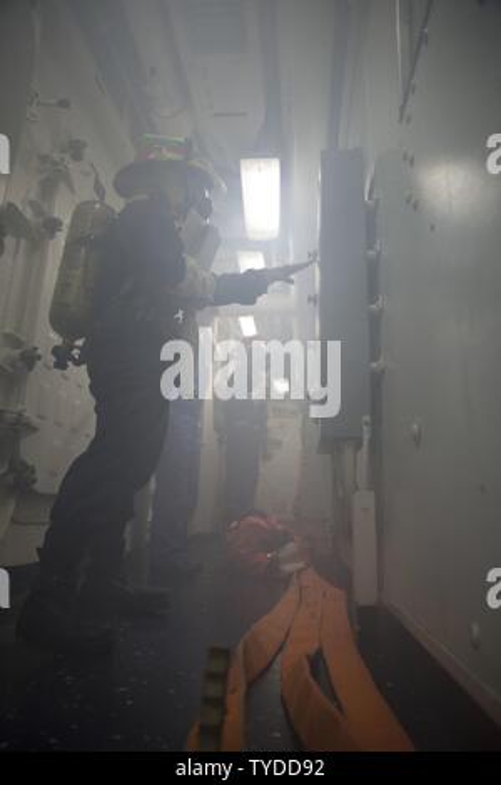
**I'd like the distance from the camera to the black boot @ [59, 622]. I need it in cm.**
~167.8 cm

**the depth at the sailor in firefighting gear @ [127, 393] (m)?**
~1.936 m

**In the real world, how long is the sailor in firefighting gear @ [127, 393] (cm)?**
~186.7 cm

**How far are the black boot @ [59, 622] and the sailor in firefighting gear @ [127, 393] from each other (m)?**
~0.765 m

